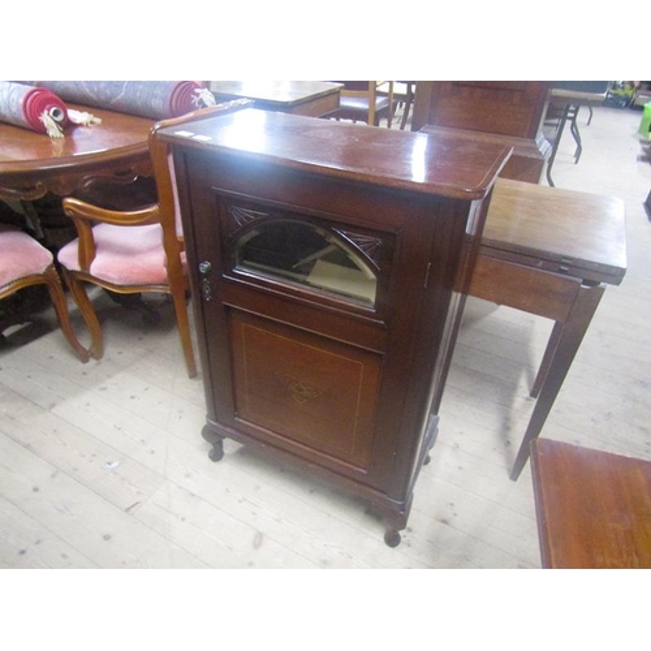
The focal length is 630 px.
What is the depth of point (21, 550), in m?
1.67
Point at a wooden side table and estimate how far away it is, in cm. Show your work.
Pixel: (551, 272)
Endpoints: (514, 478), (554, 189)
Size in pixels = √((554 − 514)² + (478 − 189)²) = 292 px
Physical size ≈ 71.7 cm
Distance = focal length × physical size ÷ size in pixels = 630 × 71.7 ÷ 292 = 154.7 cm
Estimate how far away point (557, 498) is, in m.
1.10
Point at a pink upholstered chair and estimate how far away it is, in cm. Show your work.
Pixel: (136, 246)
Endpoints: (94, 356), (188, 113)
Size in pixels = √((188 − 94)² + (356 − 113)²) = 261 px
Physical size ≈ 83.3 cm
Distance = focal length × physical size ÷ size in pixels = 630 × 83.3 ÷ 261 = 201.1 cm
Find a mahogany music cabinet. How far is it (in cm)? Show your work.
Pixel: (330, 285)
Endpoints: (306, 117), (388, 543)
Size in pixels = √((388 − 306)² + (543 − 117)²) = 434 px
Physical size ≈ 95.4 cm
Distance = focal length × physical size ÷ size in pixels = 630 × 95.4 ÷ 434 = 138.5 cm
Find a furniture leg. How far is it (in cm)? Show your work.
Pixel: (560, 367)
Endpoints: (513, 479), (594, 287)
Size in pixels = √((594 − 513)² + (479 − 287)²) = 208 px
Physical size ≈ 51.4 cm
Distance = focal length × physical size ÷ size in pixels = 630 × 51.4 ÷ 208 = 155.7 cm
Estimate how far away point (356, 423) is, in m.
1.53
